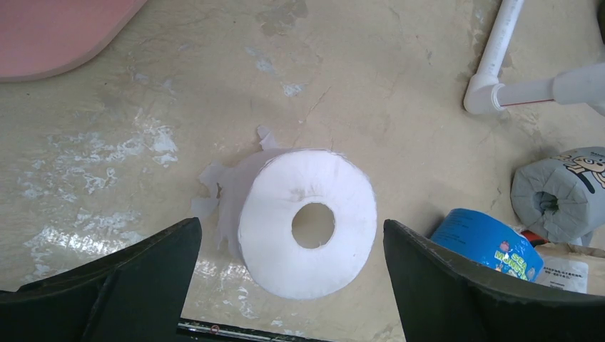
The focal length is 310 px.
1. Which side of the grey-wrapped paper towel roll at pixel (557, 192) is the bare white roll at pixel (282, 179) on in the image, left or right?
Left
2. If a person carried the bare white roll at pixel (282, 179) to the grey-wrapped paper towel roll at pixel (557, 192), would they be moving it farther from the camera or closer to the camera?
Farther
